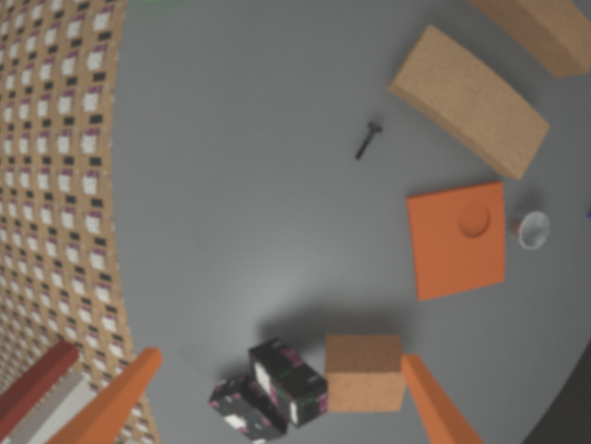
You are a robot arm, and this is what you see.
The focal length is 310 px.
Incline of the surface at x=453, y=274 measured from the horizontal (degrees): 0
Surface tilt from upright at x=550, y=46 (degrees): 0
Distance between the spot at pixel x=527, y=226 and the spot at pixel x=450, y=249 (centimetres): 8.3
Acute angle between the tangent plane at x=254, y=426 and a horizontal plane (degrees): 0
